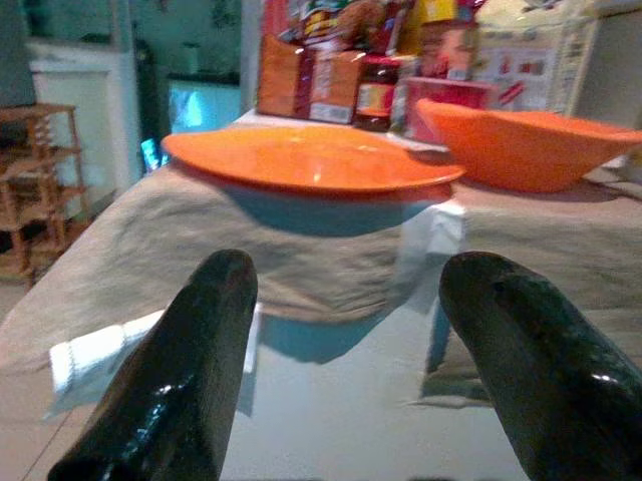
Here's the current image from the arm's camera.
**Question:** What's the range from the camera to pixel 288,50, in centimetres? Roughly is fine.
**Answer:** 64 centimetres

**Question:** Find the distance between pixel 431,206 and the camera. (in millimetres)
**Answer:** 287 millimetres

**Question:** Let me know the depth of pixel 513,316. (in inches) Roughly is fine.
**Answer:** 3 inches

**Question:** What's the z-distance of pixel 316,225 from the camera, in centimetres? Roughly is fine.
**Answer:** 28 centimetres

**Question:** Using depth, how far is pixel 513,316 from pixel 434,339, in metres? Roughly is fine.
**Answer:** 0.30 metres

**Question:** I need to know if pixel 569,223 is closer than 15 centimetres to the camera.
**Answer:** no

